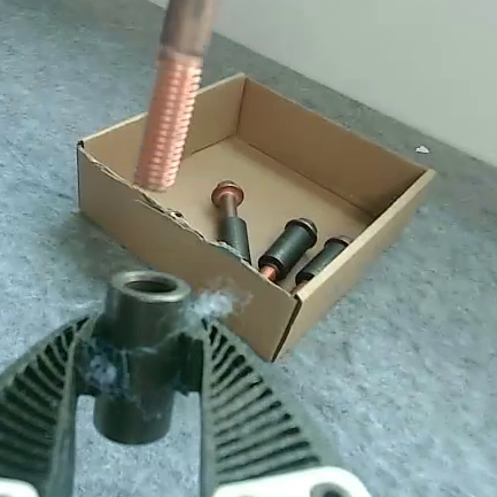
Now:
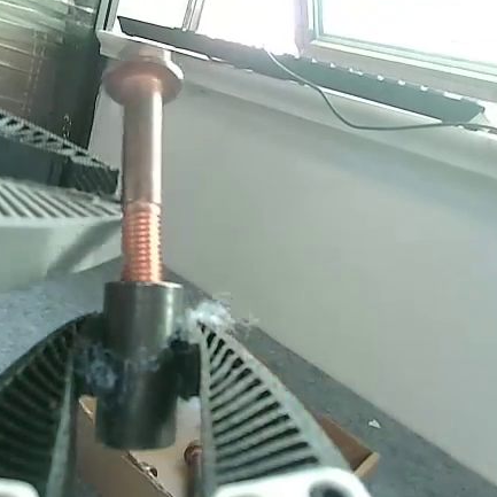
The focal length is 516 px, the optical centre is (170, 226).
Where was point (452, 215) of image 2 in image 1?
out of view
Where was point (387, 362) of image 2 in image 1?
[441, 79]
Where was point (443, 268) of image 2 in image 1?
out of view
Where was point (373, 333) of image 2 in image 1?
[426, 47]
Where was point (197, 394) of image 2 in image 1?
on the gripper
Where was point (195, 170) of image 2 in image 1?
out of view
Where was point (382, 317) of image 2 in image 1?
[439, 24]
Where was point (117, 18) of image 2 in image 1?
out of view
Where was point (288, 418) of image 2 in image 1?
on the gripper
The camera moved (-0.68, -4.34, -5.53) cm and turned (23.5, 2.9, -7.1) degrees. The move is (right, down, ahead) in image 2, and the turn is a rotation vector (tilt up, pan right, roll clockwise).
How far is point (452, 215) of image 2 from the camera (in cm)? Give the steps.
Match in image 1: out of view, so can't triangulate
Estimated depth: about 44.6 cm
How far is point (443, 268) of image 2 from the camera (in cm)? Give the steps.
Match in image 1: out of view, so can't triangulate
Estimated depth: about 45.6 cm
